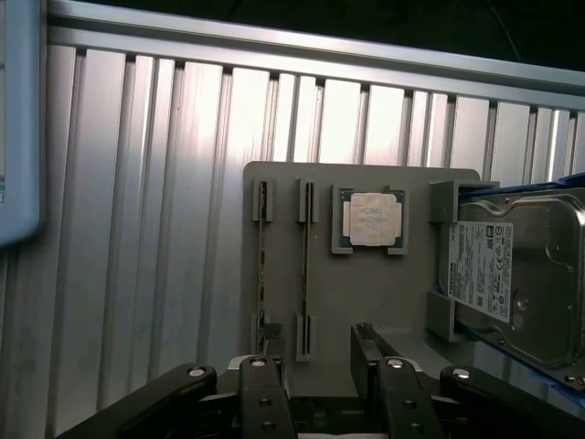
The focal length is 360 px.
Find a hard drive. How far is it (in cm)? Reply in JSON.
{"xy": [541, 329], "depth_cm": 19.3}
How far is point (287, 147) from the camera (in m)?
0.310
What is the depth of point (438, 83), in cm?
32.0
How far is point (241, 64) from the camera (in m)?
0.306
